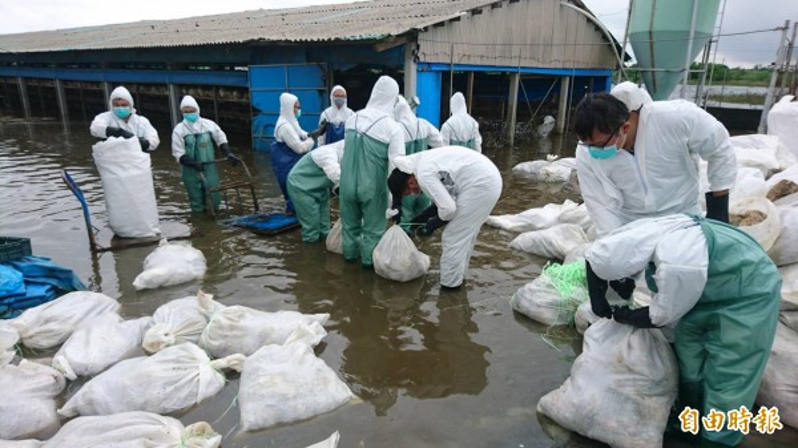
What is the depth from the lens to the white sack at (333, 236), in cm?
505.1
